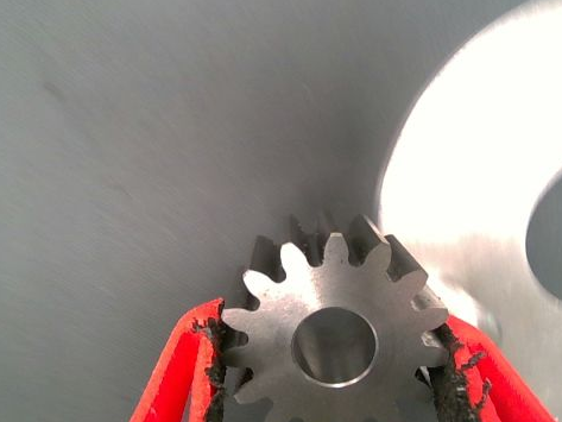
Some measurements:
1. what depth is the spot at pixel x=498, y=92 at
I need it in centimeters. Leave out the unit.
13
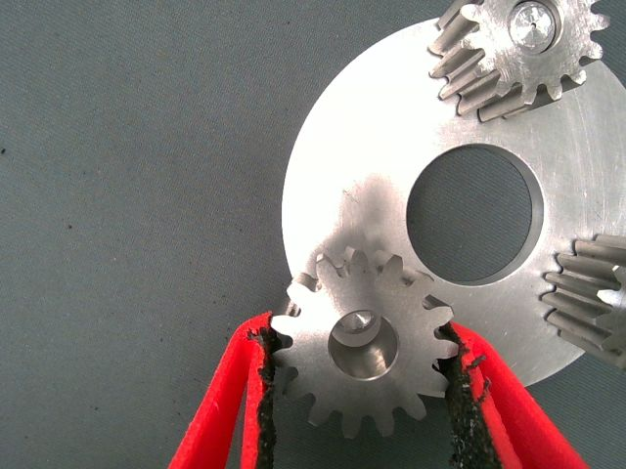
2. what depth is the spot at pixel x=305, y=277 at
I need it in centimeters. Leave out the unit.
9
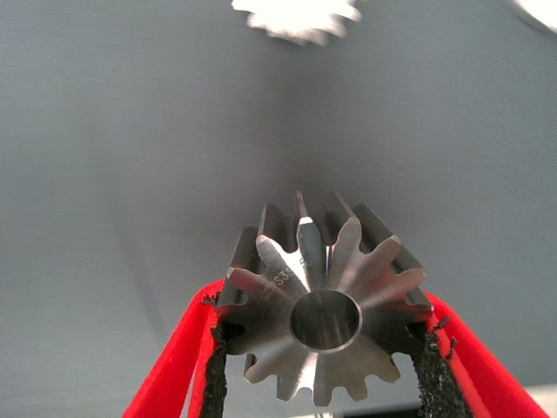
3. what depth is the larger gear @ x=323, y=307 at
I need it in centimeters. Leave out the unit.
8
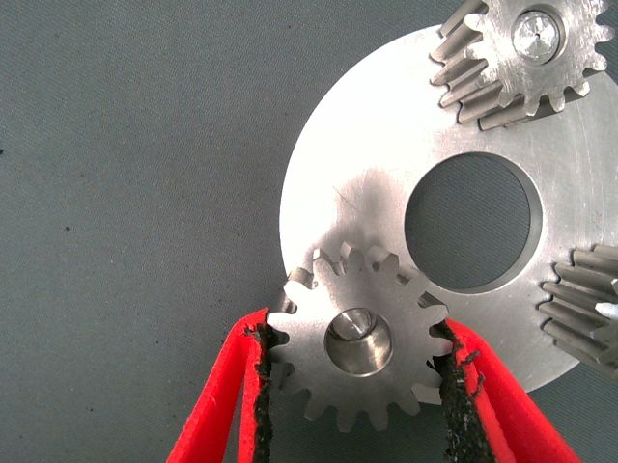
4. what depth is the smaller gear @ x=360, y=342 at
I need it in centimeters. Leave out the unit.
9
